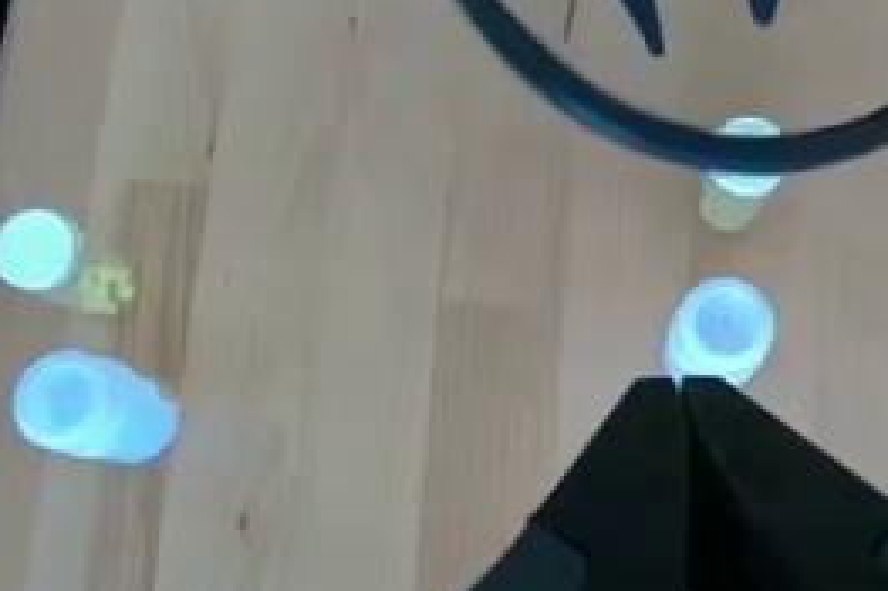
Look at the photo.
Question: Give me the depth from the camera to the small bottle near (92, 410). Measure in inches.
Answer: 13.6 in

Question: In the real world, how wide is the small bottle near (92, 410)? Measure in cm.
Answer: 3.3 cm

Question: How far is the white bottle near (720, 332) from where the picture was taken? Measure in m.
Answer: 0.346 m

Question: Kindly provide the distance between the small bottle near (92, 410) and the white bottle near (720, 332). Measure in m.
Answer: 0.204 m

